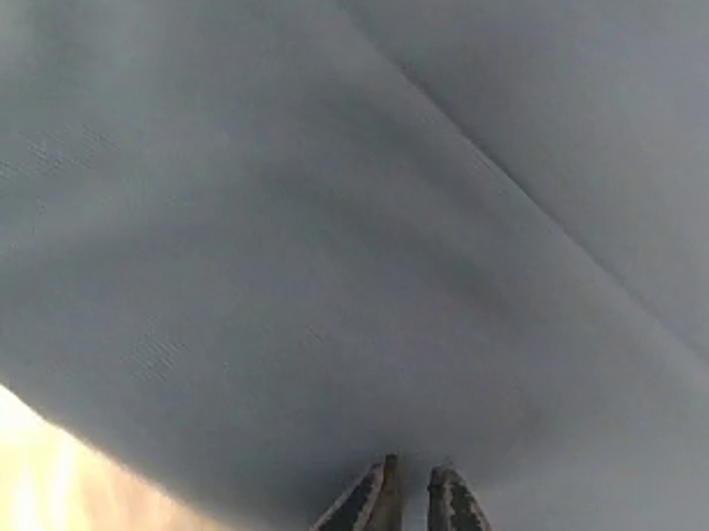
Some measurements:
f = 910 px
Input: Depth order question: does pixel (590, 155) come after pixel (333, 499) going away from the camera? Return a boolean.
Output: True
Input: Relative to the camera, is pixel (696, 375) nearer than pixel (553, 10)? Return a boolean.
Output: False
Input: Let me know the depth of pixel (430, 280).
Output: Approx. 0.158 m.
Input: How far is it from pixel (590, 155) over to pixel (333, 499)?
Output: Approx. 0.076 m.
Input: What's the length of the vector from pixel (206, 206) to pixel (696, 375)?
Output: Approx. 0.098 m.
